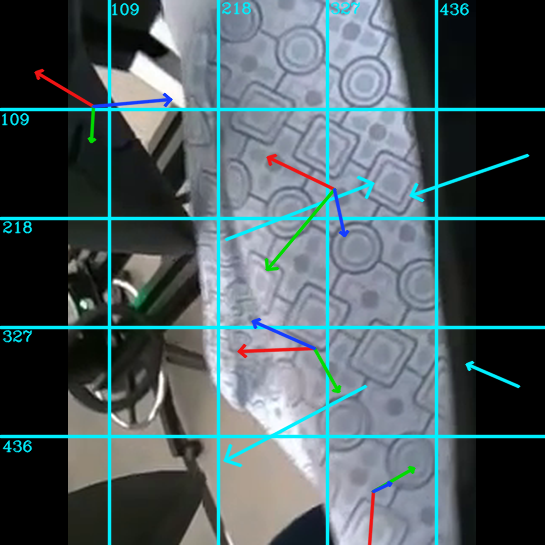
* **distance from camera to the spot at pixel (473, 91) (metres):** 0.070
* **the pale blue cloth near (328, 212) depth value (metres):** 0.087
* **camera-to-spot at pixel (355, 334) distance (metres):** 0.085
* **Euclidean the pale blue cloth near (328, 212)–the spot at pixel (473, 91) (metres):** 0.027
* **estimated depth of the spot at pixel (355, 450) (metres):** 0.085
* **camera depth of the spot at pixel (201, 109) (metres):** 0.096
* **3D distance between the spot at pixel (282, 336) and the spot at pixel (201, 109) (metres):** 0.040
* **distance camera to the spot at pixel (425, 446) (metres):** 0.082
